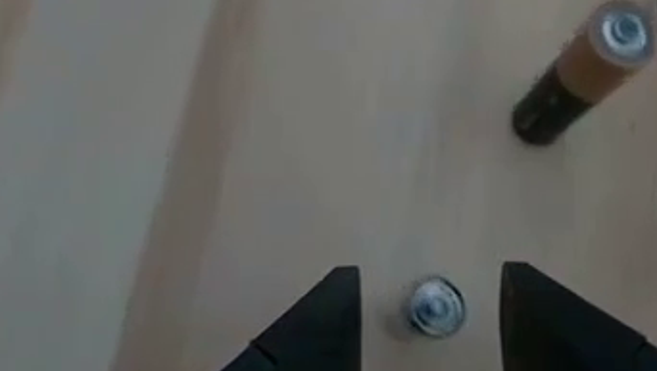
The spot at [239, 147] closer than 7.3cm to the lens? nope
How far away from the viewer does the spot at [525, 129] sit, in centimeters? around 15.3cm
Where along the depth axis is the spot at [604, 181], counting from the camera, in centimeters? around 15.5cm
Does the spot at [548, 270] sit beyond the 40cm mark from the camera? nope
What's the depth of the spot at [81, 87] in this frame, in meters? around 0.159m
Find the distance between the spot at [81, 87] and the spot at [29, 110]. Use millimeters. around 13mm
